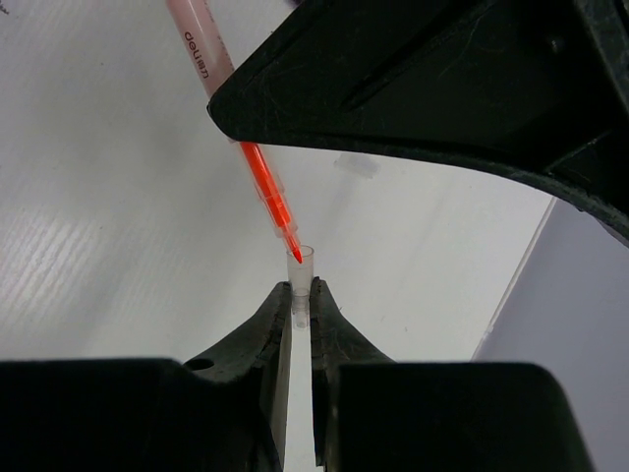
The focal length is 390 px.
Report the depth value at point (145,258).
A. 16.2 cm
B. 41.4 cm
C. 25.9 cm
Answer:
C
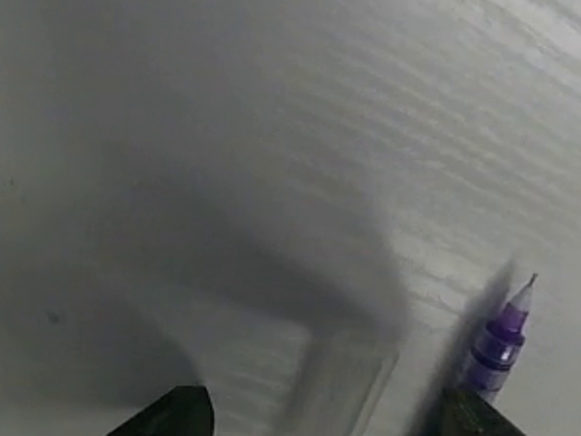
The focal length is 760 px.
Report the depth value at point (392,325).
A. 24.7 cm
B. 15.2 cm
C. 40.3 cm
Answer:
B
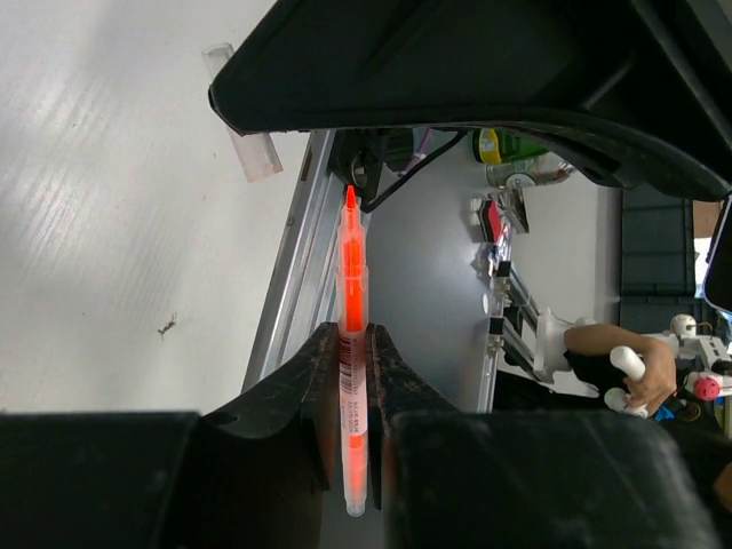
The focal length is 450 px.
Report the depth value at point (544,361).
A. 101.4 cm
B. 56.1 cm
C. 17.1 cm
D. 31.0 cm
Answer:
A
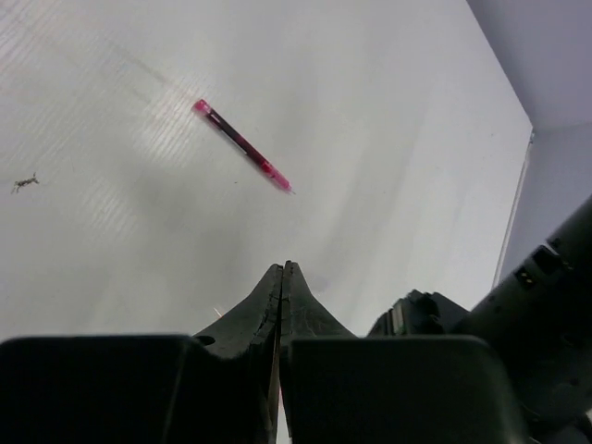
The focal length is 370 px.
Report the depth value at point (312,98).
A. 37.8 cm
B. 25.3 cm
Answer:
A
